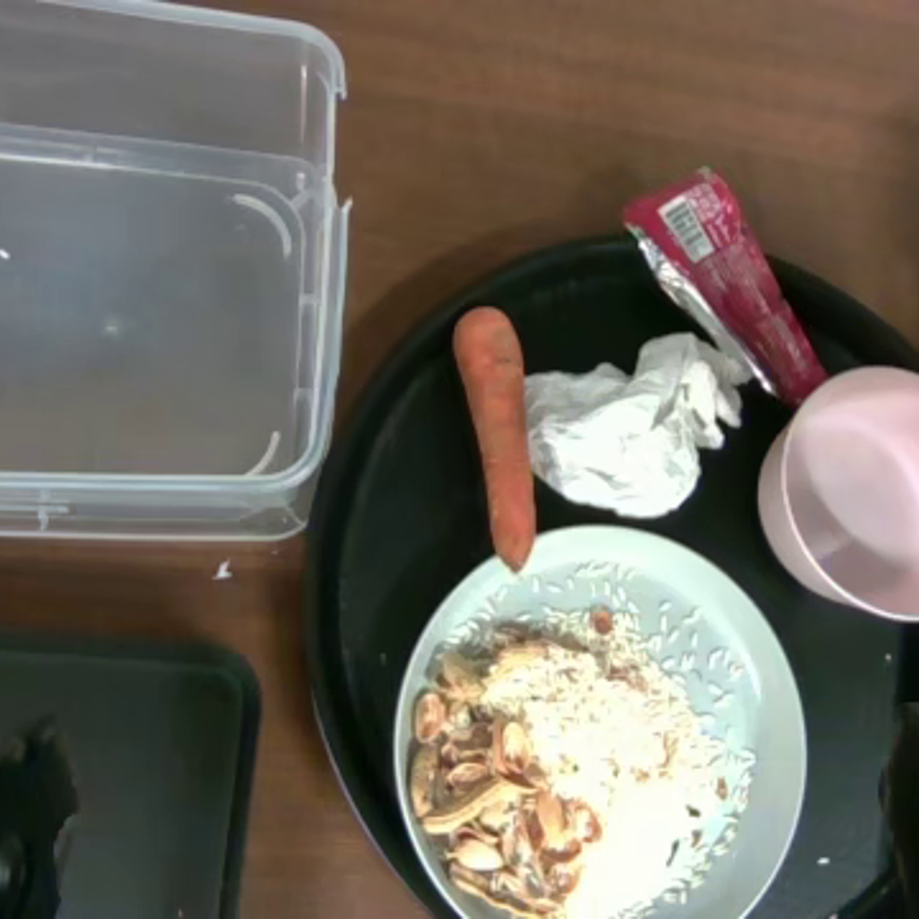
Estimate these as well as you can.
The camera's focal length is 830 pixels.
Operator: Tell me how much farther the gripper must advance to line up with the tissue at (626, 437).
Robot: 28.0 centimetres.
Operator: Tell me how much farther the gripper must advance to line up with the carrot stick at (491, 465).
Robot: 25.8 centimetres.
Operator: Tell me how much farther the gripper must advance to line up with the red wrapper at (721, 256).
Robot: 35.0 centimetres.
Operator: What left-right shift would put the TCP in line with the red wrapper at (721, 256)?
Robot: Right: 11.8 centimetres.
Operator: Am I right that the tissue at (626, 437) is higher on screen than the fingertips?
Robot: Yes.
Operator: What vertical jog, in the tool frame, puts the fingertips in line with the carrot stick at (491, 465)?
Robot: Down: 9.1 centimetres.
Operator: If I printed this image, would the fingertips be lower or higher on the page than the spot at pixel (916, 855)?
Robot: Higher.
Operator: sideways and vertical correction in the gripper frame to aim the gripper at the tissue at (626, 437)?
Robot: Right: 6.4 centimetres, down: 8.7 centimetres.
